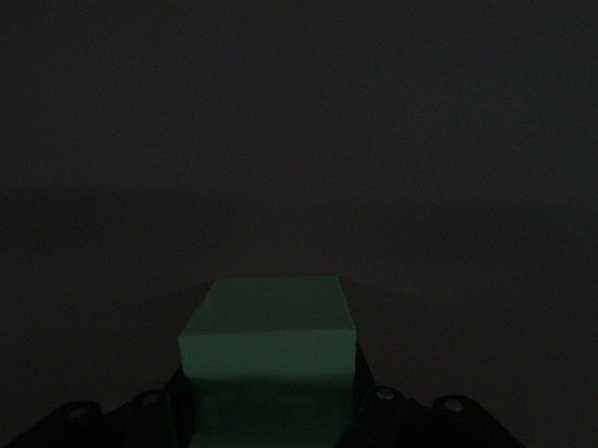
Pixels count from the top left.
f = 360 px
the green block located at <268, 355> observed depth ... 12.8 cm.
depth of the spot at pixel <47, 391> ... 18.8 cm.
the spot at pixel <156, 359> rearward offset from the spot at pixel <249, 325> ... 5.5 cm.
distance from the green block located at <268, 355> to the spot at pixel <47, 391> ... 14.2 cm.
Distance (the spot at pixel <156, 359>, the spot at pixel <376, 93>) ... 17.3 cm.
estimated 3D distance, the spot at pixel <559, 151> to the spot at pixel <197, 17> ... 18.2 cm.
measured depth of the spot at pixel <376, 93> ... 16.7 cm.
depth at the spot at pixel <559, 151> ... 17.5 cm.
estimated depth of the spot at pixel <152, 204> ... 17.3 cm.
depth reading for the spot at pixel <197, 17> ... 15.9 cm.
